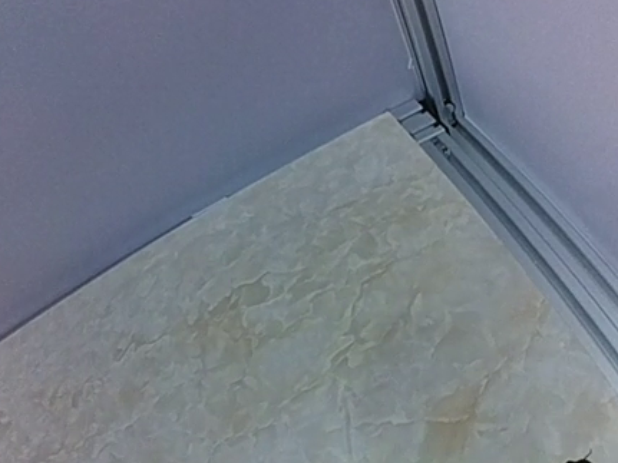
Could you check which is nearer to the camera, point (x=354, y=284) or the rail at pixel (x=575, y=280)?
The rail at pixel (x=575, y=280)
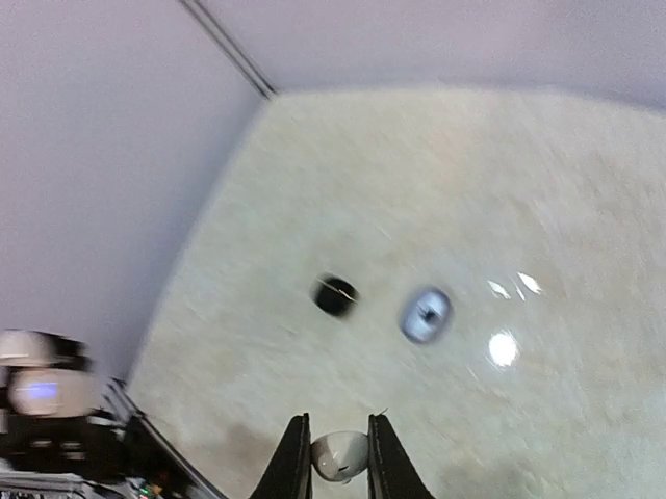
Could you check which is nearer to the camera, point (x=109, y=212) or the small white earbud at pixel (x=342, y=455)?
The small white earbud at pixel (x=342, y=455)
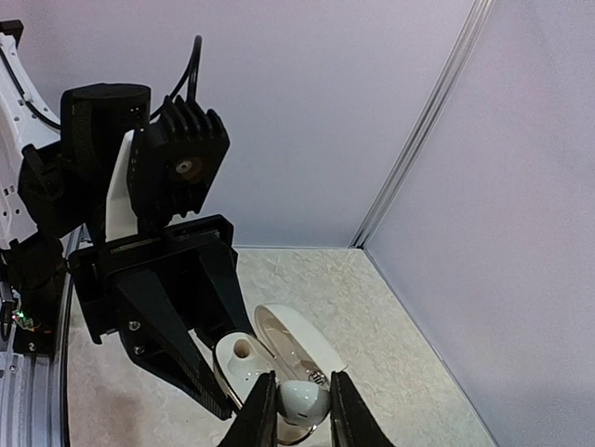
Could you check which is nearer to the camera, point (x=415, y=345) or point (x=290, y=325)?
Point (x=290, y=325)
